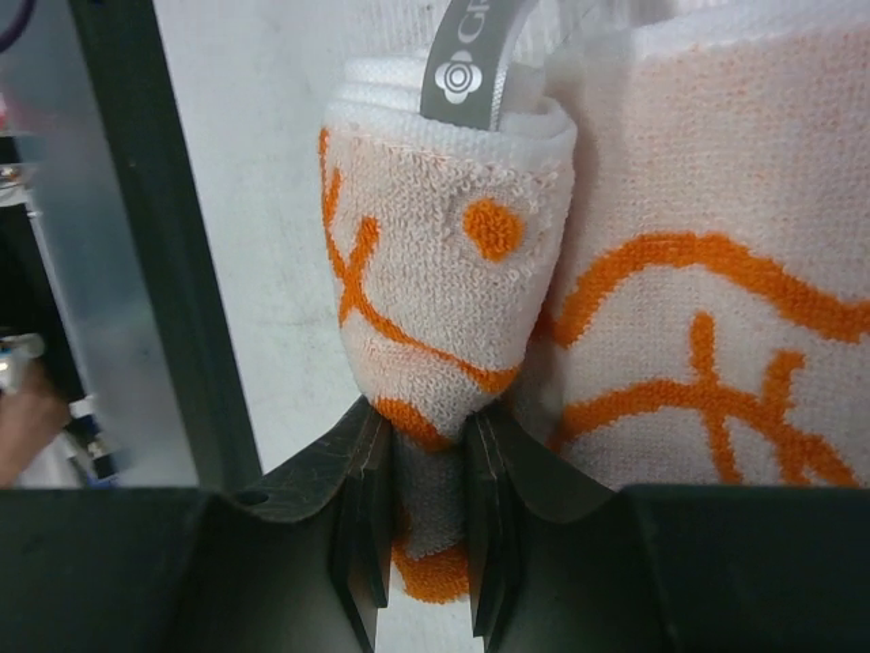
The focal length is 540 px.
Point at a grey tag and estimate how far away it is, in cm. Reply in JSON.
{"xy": [476, 61], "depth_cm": 8.6}
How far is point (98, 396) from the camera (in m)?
0.676
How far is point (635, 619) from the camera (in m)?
0.037
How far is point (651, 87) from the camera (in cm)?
9.9
